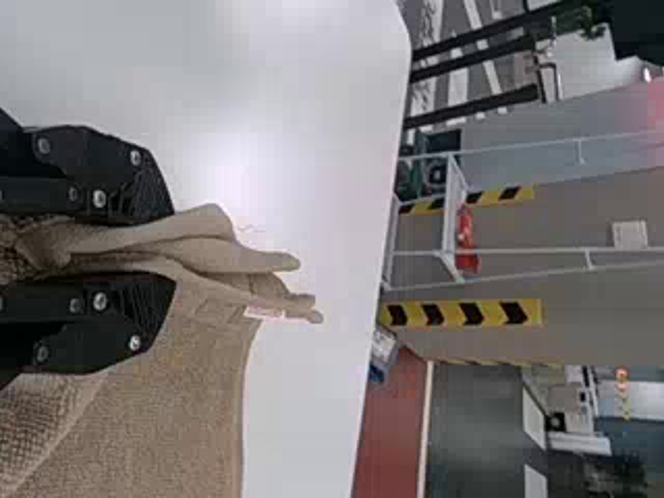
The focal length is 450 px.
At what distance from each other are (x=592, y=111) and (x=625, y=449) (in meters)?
11.84

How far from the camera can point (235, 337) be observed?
302mm

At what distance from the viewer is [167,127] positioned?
0.972ft

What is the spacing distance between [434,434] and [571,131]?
2101mm

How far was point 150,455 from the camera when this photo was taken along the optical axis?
0.826 ft

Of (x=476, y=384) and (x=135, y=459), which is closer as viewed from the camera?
(x=135, y=459)

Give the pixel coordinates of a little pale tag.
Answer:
(264, 314)

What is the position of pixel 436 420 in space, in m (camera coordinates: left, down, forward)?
(-0.729, 1.194, 3.138)

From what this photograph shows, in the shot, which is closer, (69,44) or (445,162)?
(69,44)

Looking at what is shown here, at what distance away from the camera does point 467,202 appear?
2404 mm

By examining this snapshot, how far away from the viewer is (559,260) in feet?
6.66

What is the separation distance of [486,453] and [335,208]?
4.42 m

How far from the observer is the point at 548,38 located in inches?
297.63

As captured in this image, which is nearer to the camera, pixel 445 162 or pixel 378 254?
pixel 378 254

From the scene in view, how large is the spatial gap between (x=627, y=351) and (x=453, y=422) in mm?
1624

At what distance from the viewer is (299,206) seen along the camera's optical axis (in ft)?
1.38

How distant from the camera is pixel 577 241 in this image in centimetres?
201.6

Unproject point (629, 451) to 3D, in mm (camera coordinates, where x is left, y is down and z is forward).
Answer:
(-7245, 4929, 10908)
